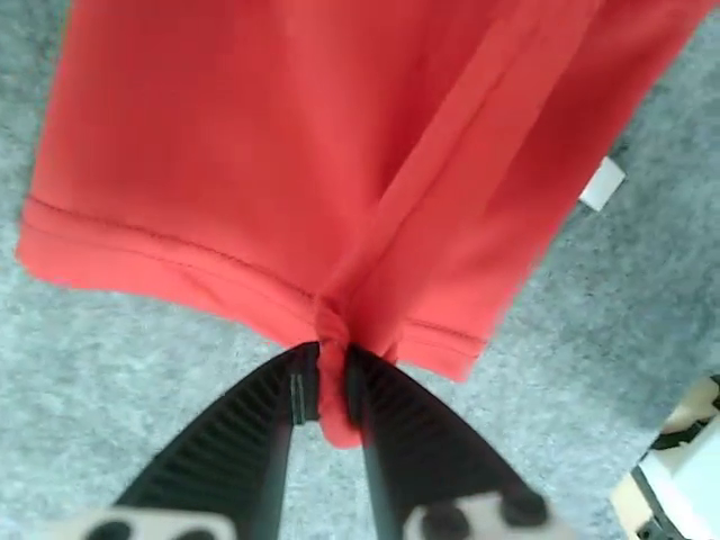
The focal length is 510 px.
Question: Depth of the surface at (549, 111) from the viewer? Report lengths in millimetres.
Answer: 138 mm

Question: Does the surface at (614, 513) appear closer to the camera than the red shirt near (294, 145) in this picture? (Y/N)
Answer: N

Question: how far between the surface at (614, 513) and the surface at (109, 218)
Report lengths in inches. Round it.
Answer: 10 in

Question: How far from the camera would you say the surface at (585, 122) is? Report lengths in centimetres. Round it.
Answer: 15 cm

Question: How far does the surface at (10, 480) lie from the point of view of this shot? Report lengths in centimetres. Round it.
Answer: 18 cm

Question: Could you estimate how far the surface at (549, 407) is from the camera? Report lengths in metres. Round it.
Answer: 0.21 m

